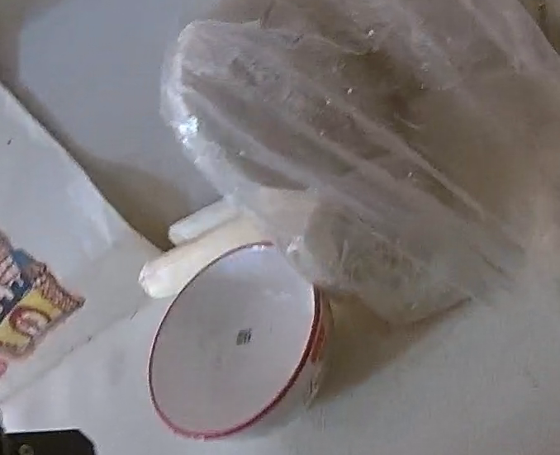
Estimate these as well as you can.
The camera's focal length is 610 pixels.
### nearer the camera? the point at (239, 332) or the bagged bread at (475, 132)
Should be the bagged bread at (475, 132).

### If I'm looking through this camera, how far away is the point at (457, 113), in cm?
I'd estimate 14.7 cm.

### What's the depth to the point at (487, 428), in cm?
19.6 cm, roughly.

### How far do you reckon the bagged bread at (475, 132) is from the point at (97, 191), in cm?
About 21.2 cm.

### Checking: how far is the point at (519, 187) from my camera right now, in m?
0.153 m, roughly.

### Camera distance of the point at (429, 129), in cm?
The camera is 16.3 cm from the point at (429, 129).

